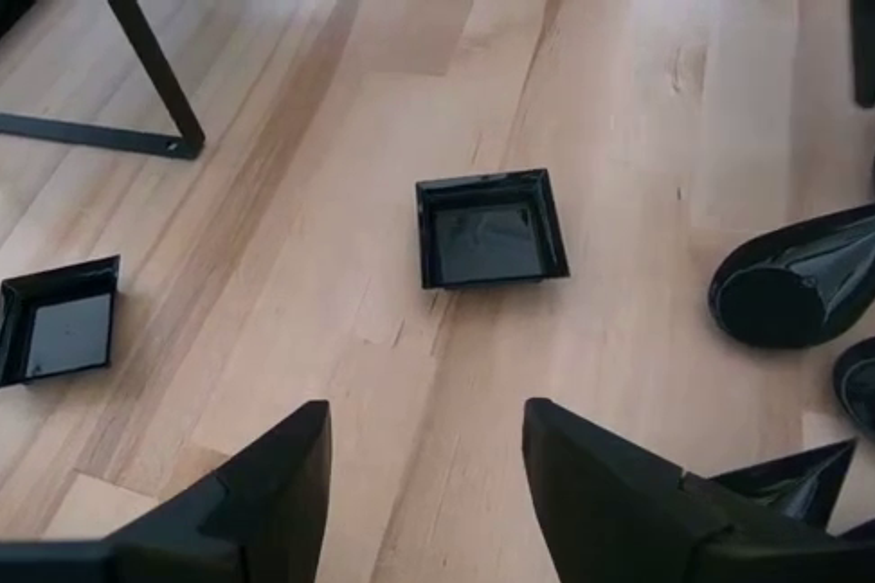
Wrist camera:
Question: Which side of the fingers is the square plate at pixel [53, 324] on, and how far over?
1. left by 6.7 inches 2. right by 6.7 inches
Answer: 1. left by 6.7 inches

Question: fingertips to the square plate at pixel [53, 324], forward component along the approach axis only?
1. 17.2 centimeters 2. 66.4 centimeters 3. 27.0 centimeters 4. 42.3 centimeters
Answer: 1. 17.2 centimeters

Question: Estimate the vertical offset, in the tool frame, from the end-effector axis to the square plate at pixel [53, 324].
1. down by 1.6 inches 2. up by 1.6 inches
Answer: 1. down by 1.6 inches

